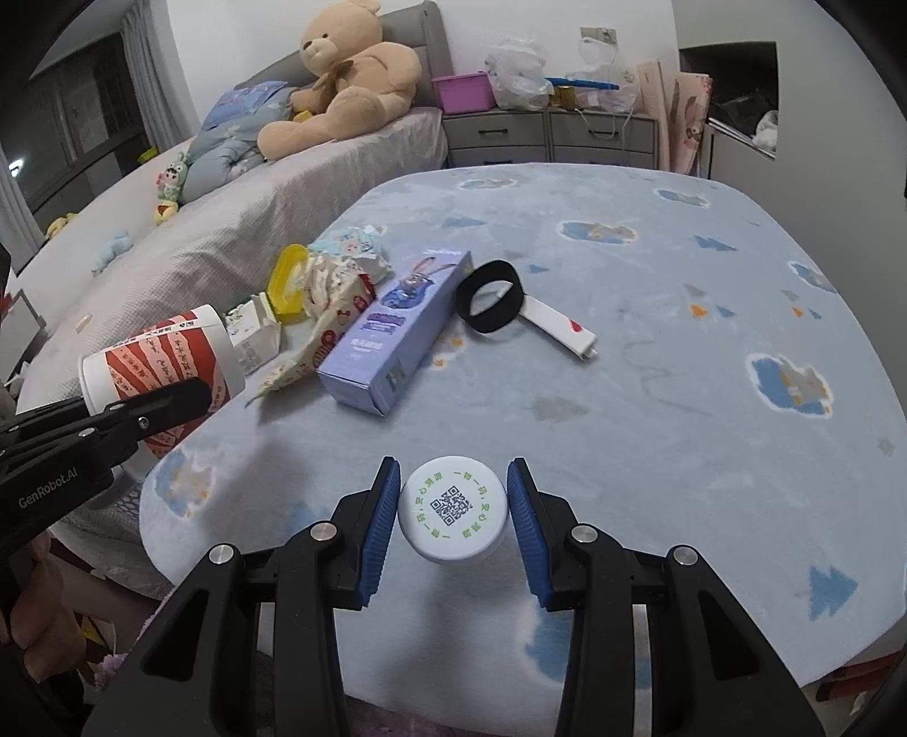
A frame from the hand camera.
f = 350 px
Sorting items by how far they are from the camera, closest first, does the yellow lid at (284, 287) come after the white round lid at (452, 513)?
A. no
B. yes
B.
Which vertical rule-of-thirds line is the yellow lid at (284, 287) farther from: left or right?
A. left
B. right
B.
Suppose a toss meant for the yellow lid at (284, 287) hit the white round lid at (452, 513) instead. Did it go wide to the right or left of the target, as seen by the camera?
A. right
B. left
A.
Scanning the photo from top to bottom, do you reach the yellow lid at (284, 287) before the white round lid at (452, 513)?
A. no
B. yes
B.
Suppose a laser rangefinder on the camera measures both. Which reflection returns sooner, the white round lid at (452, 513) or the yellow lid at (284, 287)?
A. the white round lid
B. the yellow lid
A.
